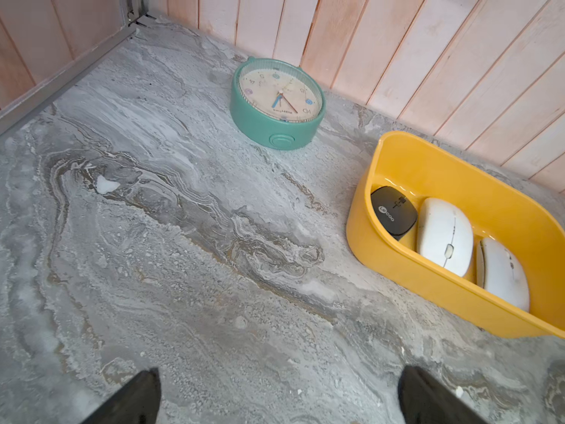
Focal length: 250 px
If the robot exchanged the positions of the green clock and the white mouse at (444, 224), would the green clock appear on the left or right of the white mouse?
[A] right
[B] left
[A] right
If a pointer moved straight across the picture from left to right, would it pass the white mouse before the green clock?
[A] no
[B] yes
[A] no
A scan reads the image's pixels row by row starting from the bottom. Which does it reach first, the white mouse or the green clock?
[A] the green clock
[B] the white mouse
[B] the white mouse
Reading the picture as a north-up map, is the green clock further south than the white mouse?
[A] yes
[B] no
[B] no
Would a gripper nudging the storage box at (411, 166) straight to the image's closest side edge push it right or left?
[A] left
[B] right
[B] right
To drag the storage box at (411, 166) toward the centre of the photo, which way should it be pulled, right or left?
[A] right
[B] left
[B] left
